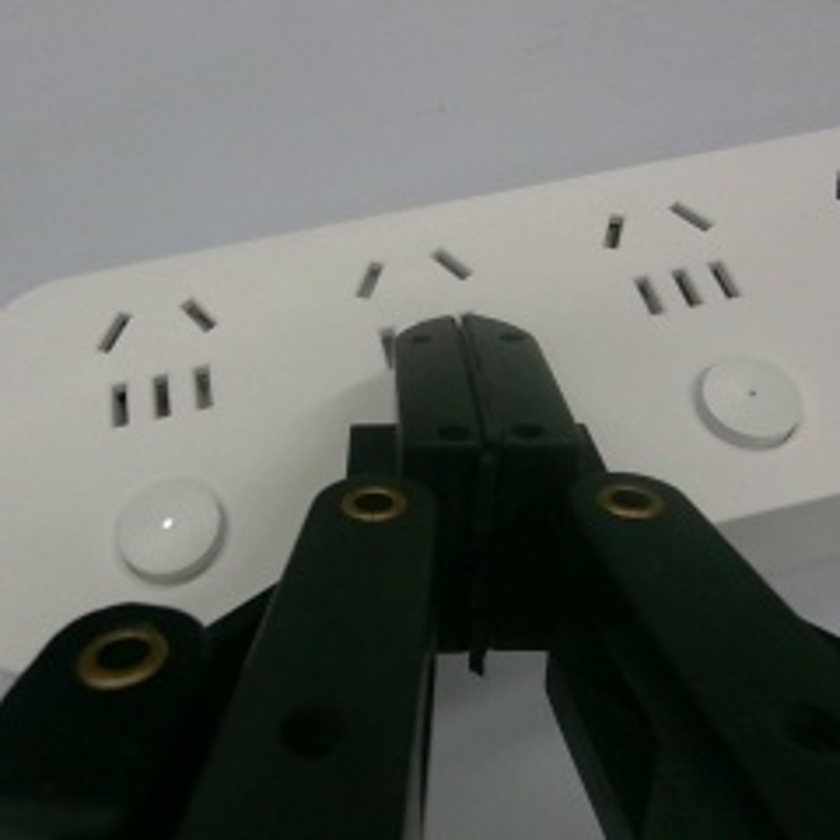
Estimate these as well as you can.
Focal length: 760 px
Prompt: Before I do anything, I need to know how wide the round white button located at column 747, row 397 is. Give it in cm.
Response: 1.5 centimeters

